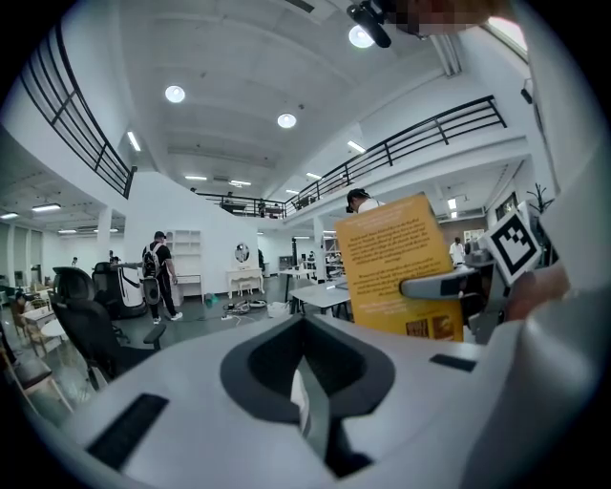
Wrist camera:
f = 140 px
distant one of the spot at column 381, row 119, the spot at column 274, row 257: The spot at column 274, row 257.
measured depth of the spot at column 288, row 219: 6.09 meters.
distance the spot at column 202, row 290 to the spot at column 381, row 119: 6.61 meters.
